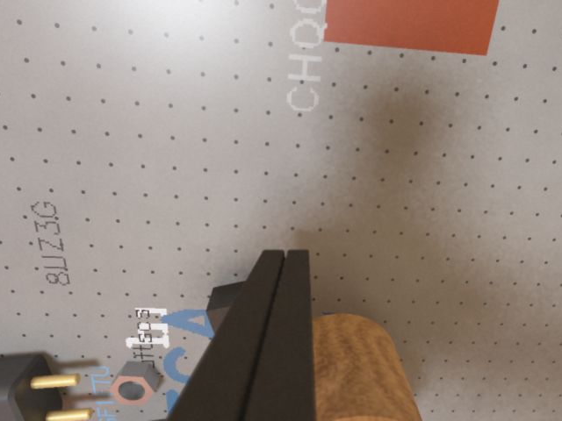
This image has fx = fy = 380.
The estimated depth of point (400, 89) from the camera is 5.0 inches.
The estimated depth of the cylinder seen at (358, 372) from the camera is 5.2 inches.
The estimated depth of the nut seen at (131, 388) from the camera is 6.8 inches.
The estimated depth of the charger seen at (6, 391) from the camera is 5.9 inches.
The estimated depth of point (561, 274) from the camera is 6.0 inches.
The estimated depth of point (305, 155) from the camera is 5.3 inches.
